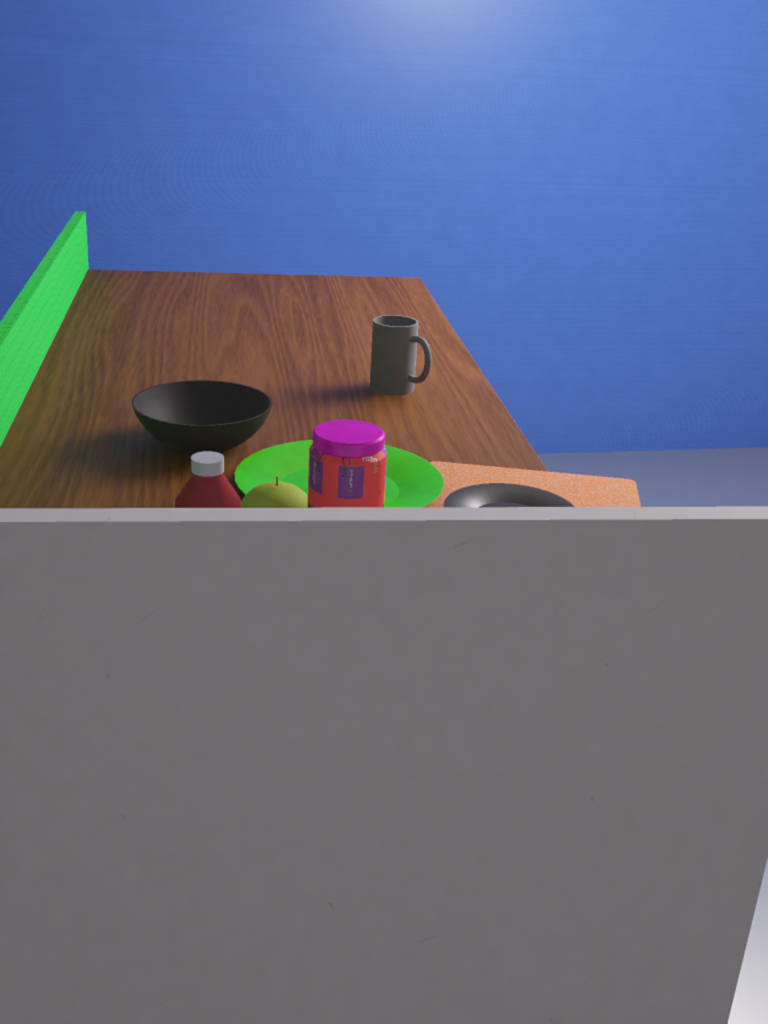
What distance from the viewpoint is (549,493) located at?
135.2 centimetres

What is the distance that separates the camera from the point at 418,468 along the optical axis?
139.9 cm

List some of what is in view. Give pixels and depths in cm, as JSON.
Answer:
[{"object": "mug", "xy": [396, 355], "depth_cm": 167.9}]

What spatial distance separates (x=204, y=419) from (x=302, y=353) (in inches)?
15.22

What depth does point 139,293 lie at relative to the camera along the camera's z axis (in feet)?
7.167

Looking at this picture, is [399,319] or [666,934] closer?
[666,934]

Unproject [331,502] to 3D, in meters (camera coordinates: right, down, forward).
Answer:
(-0.051, -0.009, 1.115)

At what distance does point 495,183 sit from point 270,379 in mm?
2069

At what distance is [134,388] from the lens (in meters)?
1.672

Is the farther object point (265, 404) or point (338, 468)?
point (265, 404)

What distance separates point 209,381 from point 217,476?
0.513 meters

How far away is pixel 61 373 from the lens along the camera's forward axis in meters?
1.718

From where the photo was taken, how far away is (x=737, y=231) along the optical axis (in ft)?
12.484

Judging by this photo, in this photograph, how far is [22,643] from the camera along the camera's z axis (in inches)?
28.92

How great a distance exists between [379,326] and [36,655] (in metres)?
1.024

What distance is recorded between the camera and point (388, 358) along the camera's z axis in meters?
1.682

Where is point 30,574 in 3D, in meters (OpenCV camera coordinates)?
(-0.221, 0.039, 0.715)

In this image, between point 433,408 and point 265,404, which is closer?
point 265,404
